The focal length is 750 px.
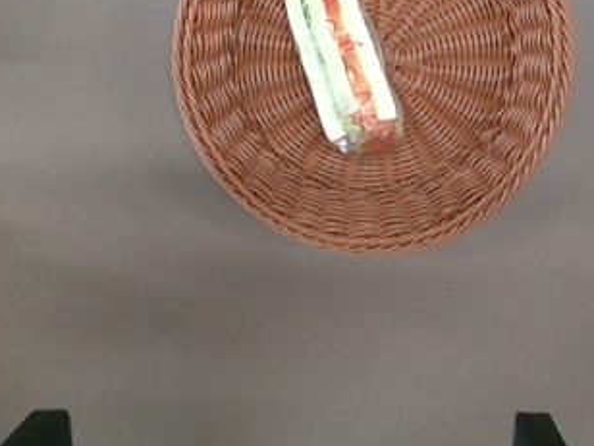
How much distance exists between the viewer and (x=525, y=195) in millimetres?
614

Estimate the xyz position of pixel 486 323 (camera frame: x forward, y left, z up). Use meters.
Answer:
(0.649, -0.167, -0.087)

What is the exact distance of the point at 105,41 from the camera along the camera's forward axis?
0.607 m

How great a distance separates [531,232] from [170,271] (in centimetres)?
31.0

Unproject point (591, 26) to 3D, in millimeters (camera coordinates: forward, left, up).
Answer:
(572, -234, 157)

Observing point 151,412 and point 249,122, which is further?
point 151,412

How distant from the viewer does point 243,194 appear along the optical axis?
1.885 feet

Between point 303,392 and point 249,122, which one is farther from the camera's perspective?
point 303,392

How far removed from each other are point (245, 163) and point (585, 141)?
0.911 feet

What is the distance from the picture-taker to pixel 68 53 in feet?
2.007

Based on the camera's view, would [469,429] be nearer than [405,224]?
No

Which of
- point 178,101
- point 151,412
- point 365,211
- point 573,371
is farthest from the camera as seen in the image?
point 151,412

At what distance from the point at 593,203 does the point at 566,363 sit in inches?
5.81

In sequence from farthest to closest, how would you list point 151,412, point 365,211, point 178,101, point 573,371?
point 151,412, point 573,371, point 365,211, point 178,101

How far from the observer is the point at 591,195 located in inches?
24.01

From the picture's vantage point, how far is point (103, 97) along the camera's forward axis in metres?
0.620

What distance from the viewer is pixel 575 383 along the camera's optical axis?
2.159ft

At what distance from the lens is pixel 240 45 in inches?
23.04

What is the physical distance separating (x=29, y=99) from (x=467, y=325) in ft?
1.362

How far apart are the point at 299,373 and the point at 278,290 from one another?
8.0cm

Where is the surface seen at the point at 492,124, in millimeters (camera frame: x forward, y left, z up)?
(582, -156, 79)

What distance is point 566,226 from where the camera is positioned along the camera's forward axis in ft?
2.031

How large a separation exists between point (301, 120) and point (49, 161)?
8.50 inches
